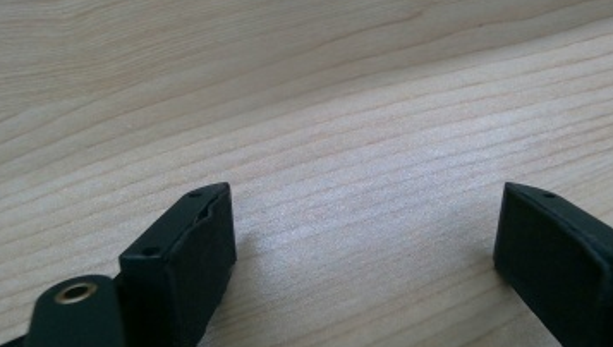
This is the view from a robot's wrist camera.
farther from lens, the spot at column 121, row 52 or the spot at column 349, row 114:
the spot at column 121, row 52
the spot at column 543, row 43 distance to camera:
5.6 inches
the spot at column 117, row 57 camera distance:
5.9 inches
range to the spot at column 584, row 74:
5.3 inches
